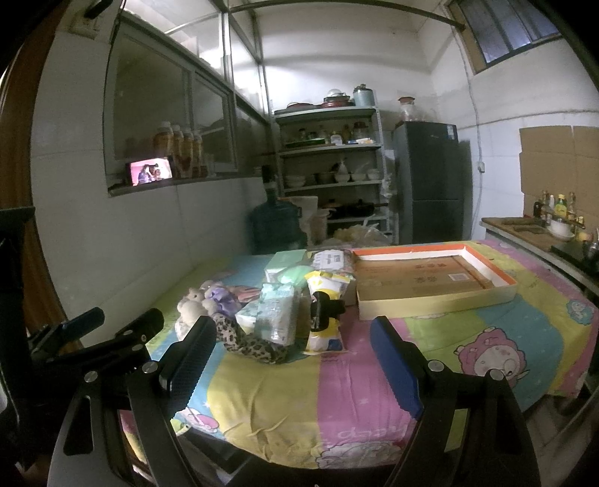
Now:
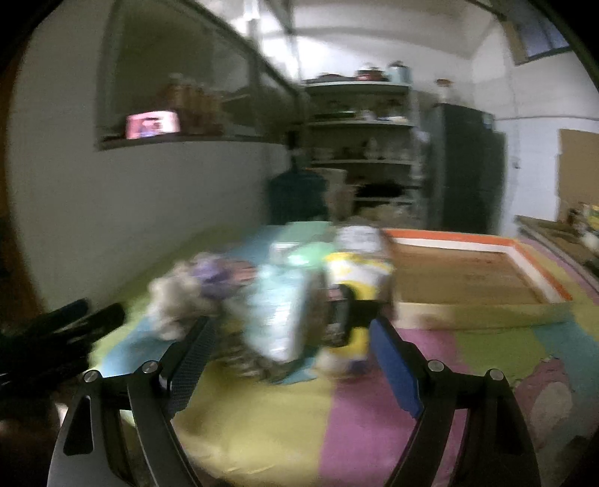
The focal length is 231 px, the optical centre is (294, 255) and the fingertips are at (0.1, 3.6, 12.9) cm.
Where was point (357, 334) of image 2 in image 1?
[330, 321]
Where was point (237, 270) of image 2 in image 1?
[239, 292]
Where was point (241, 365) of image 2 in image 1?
[255, 352]
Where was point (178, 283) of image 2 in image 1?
[199, 304]
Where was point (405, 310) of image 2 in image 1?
[367, 306]
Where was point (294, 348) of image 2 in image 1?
[289, 336]
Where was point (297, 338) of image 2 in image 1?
[291, 329]
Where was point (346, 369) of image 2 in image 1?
[326, 345]
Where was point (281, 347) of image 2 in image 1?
[280, 336]
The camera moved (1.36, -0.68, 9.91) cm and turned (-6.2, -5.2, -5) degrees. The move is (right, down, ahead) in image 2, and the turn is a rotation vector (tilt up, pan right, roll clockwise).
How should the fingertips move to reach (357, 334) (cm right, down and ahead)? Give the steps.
Match in image 1: (330, 321)
Lens distortion: small
Corrected for the turn = (330, 321) rotated by (6.2, 5.2, 5) degrees = (346, 299)
Shift in y = 299 − 334 = -35 px
Pixels from centre = 299 − 255 = 44 px
Depth = (focal length × move down − pixels from centre × move ahead) ÷ shift = (231 × (-0.68) − 44 × 9.91) ÷ (-35) = (-157.08 − 436.04) ÷ (-35) = -593.12 ÷ (-35) = 16.9 cm
Right of the camera ≈ 4.9 cm
Down from the camera ≈ 6.2 cm
Offset = (right, down, depth) − fingertips = (4.9, 6.2, 16.9) − (0.1, 3.6, 12.9) = (4.8, 2.6, 4.0) cm
Between the fingers? no
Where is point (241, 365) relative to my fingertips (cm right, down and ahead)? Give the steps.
Match in image 1: (255, 352)
Lens distortion: large, but it has little effect on this depth
Corrected for the turn = (255, 352) rotated by (6.2, 5.2, 5) degrees = (271, 320)
Shift in y = 320 − 365 = -45 px
Pixels from centre = 320 − 255 = 65 px
Depth = (focal length × move down − pixels from centre × move ahead) ÷ shift = (231 × (-0.68) − 65 × 9.91) ÷ (-45) = (-157.08 − 644.15) ÷ (-45) = -801.23 ÷ (-45) = 17.8 cm
Right of the camera ≈ -4.5 cm
Down from the camera ≈ 9.4 cm
Offset = (right, down, depth) − fingertips = (-4.5, 9.4, 17.8) − (0.1, 3.6, 12.9) = (-4.6, 5.8, 4.9) cm
Between the fingers? no
